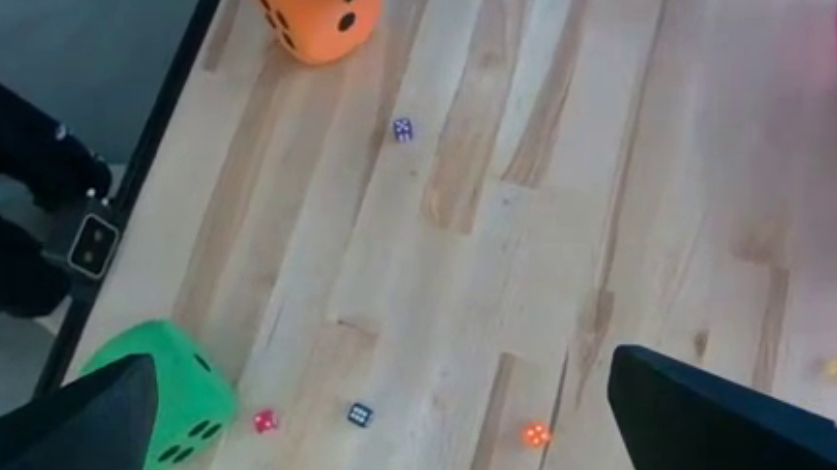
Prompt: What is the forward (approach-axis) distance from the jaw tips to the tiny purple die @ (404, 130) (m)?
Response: It's 0.420 m.

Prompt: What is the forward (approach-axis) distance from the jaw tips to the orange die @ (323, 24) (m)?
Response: It's 0.423 m.

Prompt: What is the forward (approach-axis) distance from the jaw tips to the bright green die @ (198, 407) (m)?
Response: It's 0.267 m.

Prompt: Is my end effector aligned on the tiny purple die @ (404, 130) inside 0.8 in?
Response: no

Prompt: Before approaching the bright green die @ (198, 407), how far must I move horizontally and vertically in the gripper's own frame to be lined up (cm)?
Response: The sideways and vertical offset from the gripper's axis to the bright green die @ (198, 407) is 10.4 cm left and 17.2 cm down.

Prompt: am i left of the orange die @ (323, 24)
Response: no

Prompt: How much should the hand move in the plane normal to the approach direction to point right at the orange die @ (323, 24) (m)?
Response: The alignment correction needed for the orange die @ (323, 24) in the gripper's own frame is 0.022 m left and 0.068 m up.

